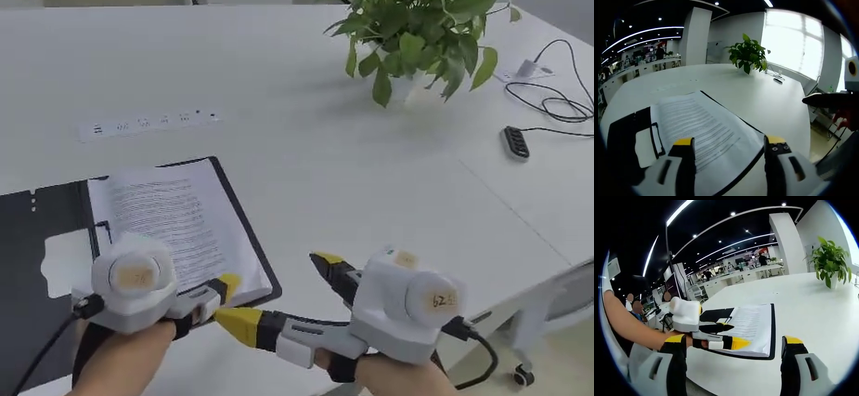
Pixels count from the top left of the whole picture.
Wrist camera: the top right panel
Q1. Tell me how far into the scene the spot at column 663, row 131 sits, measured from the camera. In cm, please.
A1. 14.1 centimeters

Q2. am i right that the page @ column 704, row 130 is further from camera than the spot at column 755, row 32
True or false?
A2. false

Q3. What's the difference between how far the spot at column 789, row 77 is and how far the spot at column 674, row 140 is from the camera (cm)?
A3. 153.9 centimeters

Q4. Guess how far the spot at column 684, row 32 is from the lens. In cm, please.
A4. 193.6 centimeters

